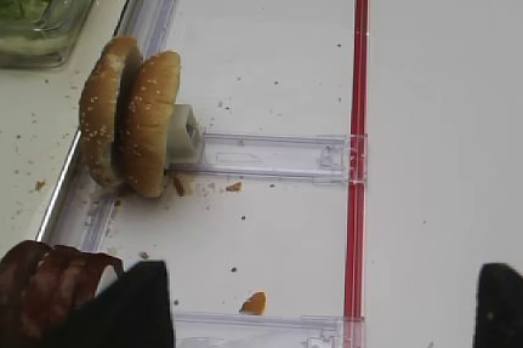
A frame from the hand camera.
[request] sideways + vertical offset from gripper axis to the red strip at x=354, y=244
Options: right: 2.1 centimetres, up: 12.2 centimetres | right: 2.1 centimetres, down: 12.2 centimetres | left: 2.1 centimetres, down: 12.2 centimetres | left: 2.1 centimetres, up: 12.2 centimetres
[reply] right: 2.1 centimetres, down: 12.2 centimetres
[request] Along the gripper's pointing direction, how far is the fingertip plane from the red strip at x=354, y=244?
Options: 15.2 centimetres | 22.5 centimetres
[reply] 22.5 centimetres
